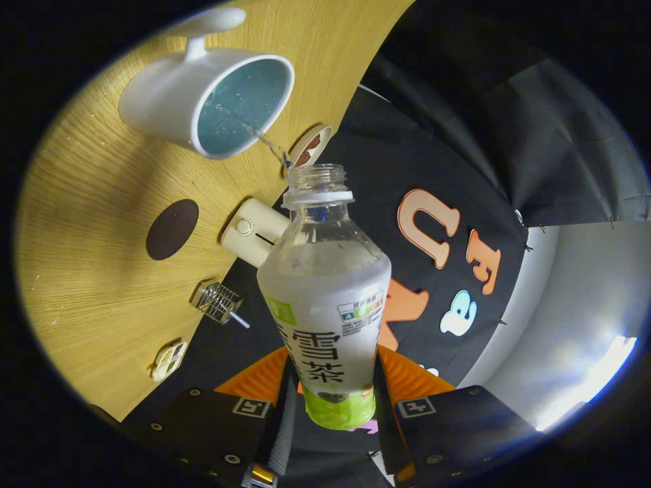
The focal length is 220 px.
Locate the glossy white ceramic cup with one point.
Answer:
(209, 102)

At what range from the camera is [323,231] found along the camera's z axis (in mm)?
90

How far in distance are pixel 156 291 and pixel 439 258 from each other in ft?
2.944

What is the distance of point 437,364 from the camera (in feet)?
2.576

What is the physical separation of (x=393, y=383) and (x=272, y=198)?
573 millimetres

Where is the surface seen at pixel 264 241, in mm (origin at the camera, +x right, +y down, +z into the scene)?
(-114, -6, 406)

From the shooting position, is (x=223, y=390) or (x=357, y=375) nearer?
(x=223, y=390)

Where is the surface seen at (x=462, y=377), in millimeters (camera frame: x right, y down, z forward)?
(769, 869, 856)

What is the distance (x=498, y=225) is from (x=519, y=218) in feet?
1.063

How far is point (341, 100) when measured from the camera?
48.2cm

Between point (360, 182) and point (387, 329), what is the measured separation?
0.606 metres

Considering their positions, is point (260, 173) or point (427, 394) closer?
point (427, 394)

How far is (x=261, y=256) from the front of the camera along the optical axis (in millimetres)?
407

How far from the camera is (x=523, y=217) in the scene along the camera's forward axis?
3.233 feet

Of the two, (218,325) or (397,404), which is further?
(218,325)

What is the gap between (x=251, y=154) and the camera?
32.5 cm

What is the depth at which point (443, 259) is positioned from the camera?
0.806 meters

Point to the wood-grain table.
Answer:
(93, 271)

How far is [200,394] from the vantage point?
0.063 meters
